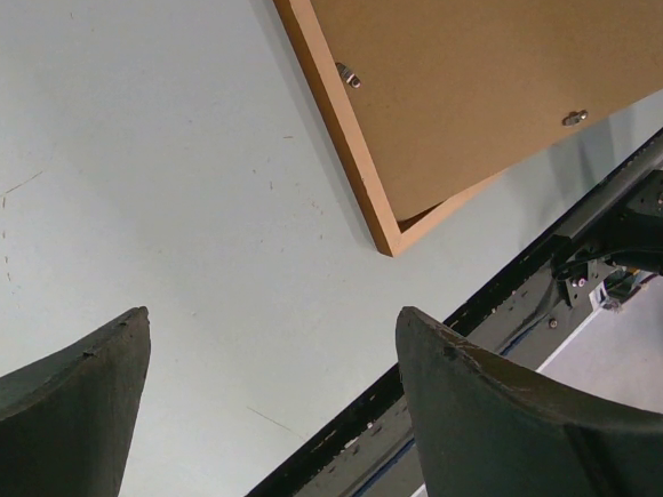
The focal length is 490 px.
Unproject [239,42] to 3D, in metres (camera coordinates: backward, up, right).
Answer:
(-0.329, 0.139, -0.063)

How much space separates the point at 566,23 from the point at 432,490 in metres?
0.410

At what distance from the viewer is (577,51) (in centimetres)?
42.2

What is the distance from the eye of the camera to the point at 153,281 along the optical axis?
1.088 ft

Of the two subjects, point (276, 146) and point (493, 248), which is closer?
point (276, 146)

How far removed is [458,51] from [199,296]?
281 millimetres

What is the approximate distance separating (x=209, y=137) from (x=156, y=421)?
0.699 ft

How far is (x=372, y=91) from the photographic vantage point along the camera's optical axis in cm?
38.4

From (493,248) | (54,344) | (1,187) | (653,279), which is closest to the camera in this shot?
(1,187)

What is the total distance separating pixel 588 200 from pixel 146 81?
504mm

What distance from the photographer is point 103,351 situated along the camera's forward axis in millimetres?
104

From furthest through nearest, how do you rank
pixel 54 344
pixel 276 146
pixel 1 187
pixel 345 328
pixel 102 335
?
pixel 345 328 > pixel 276 146 > pixel 54 344 > pixel 1 187 > pixel 102 335

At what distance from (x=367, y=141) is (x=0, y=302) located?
281 millimetres

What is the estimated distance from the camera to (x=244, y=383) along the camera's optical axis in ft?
1.282

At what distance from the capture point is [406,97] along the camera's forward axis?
1.316 ft

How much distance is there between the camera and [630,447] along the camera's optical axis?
0.054m

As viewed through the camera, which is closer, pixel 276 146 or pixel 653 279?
pixel 276 146

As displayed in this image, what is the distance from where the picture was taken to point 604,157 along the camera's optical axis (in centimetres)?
59.0

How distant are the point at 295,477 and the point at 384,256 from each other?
0.217 m

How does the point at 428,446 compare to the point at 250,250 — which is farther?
the point at 250,250

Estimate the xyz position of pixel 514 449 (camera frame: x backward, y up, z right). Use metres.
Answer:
(-0.078, -0.031, 0.028)

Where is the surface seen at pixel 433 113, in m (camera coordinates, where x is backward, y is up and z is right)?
(-0.416, 0.110, 0.082)

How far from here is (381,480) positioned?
0.499 m
